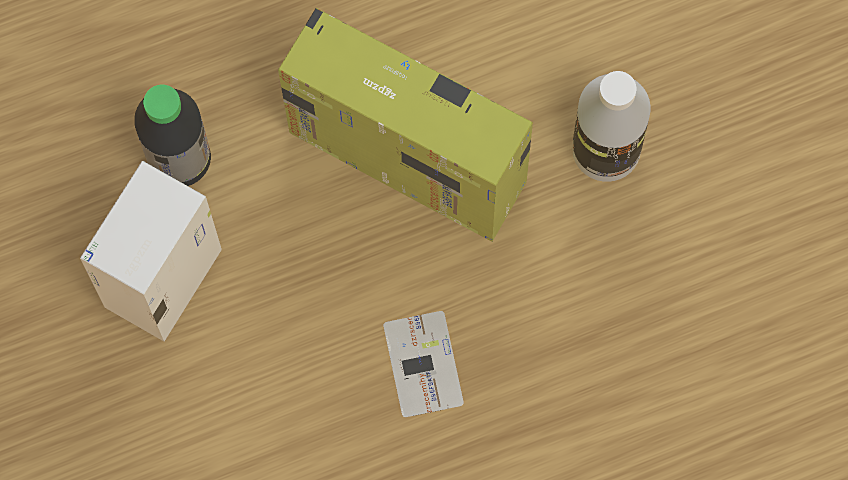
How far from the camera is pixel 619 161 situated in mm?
2272

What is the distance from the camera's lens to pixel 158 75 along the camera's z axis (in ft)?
7.73

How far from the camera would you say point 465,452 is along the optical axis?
89.03 inches

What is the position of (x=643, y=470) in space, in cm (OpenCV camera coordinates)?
(18.7, 19.7, 225.6)

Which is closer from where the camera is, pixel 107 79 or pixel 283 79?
pixel 283 79

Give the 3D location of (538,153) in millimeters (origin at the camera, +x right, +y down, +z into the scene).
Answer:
(101, -76, 2334)

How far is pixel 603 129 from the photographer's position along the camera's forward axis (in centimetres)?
220.9

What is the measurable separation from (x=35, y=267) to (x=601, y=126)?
512 millimetres

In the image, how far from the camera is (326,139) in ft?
7.53

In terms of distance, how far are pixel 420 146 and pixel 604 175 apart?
21.9 cm

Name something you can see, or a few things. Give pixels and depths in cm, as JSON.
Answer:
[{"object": "bottle", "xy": [173, 134], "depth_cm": 221.2}]

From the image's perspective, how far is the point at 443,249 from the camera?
2310 millimetres

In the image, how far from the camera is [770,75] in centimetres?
235.2

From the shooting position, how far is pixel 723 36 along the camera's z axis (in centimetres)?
236.2

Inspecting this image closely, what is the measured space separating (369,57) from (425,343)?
267 mm

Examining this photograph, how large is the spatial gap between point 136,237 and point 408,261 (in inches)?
10.80

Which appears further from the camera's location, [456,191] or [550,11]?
[550,11]
